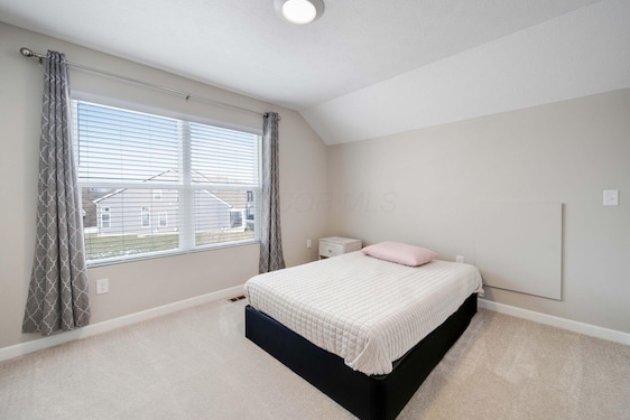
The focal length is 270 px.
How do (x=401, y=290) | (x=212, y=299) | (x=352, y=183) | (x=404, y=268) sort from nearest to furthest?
(x=401, y=290)
(x=404, y=268)
(x=212, y=299)
(x=352, y=183)

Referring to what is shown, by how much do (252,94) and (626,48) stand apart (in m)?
3.29

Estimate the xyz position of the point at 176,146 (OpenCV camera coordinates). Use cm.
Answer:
(-144, -68, 291)

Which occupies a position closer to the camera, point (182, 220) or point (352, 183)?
point (182, 220)

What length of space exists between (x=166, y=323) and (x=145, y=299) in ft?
1.04

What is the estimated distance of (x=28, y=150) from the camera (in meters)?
2.13

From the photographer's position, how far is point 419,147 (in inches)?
127

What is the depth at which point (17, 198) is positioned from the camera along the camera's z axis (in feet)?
6.91

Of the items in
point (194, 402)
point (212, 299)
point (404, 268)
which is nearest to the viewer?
point (194, 402)

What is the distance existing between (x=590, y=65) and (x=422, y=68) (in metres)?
1.24

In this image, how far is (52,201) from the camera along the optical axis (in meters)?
2.14

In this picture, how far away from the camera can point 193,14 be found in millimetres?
1839

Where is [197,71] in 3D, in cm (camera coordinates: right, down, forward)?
(-115, -138, 270)

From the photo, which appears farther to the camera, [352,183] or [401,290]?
[352,183]

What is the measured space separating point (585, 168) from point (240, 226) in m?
3.50

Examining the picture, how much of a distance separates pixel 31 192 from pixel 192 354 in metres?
1.73

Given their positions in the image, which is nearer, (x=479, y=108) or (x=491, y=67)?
(x=491, y=67)

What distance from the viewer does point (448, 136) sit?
2978 millimetres

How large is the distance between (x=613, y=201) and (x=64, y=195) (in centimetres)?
433

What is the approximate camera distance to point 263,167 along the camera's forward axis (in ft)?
11.5

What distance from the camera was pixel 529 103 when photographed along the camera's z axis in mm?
2425

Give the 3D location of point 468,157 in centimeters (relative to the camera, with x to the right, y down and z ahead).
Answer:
(165, -57, 285)

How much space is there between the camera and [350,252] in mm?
3513
